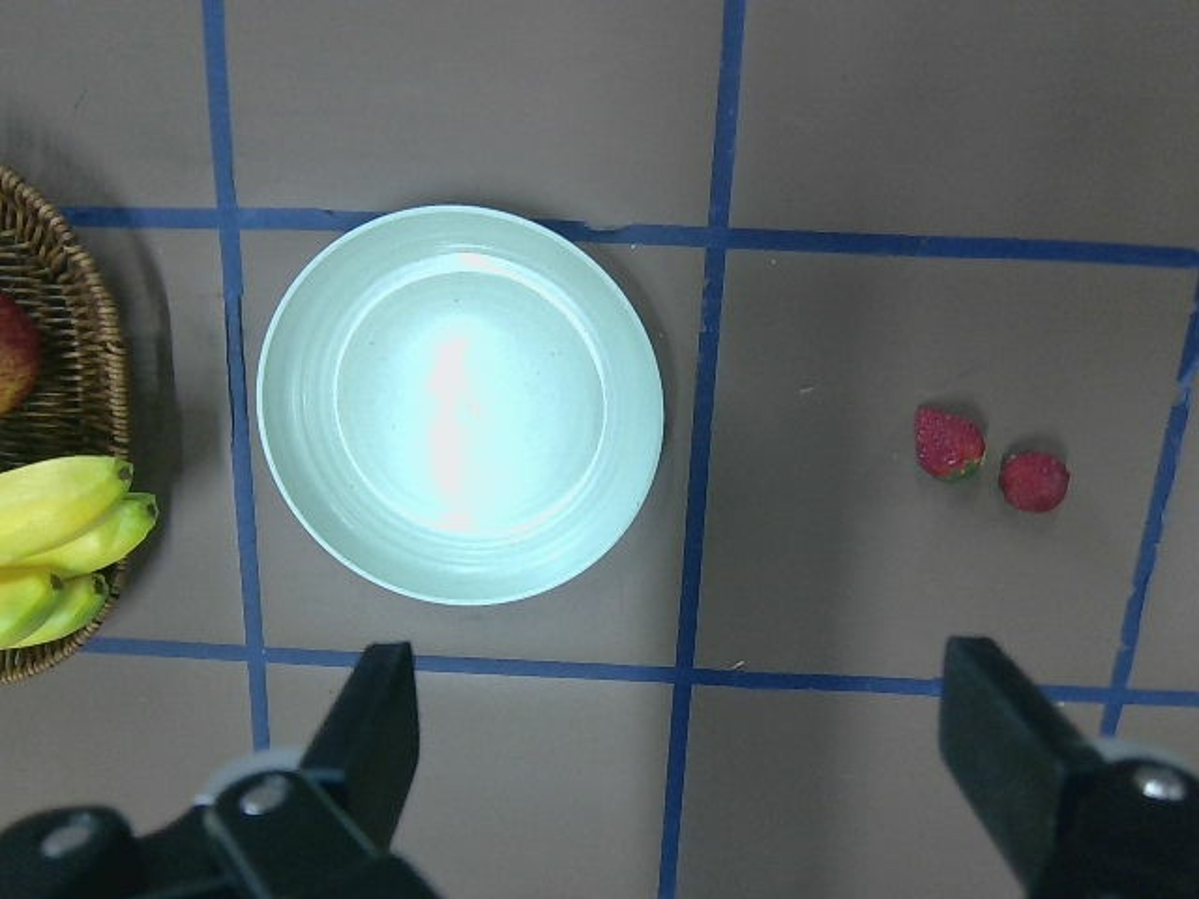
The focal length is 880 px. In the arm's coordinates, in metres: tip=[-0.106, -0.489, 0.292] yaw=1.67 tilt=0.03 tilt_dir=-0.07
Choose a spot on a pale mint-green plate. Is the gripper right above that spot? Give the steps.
Pale mint-green plate: at (459, 384)
Spot straight below the gripper: (653, 396)
Gap right in the image ≈ -0.096 m
Gap up in the image ≈ 0.004 m
Image right, in the arm's axes = (cos(yaw), sin(yaw)) = (cos(1.67), sin(1.67)) = (-0.099, 0.995)
Image up, in the arm's axes = (-sin(yaw), cos(yaw)) = (-0.995, -0.099)
Move = gap right × image right + gap up × image up = -0.096 × (-0.099, 0.995) + 0.004 × (-0.995, -0.099) = (0.006, -0.096) m
Goal = tip + move = (-0.106, -0.489) + (0.006, -0.096) = (-0.100, -0.585) m
Length of the move = √(0.006² + (-0.096)²) = 0.096 m
Lined up (within 0.02 m)? 0.096 ≥ 0.02, so no
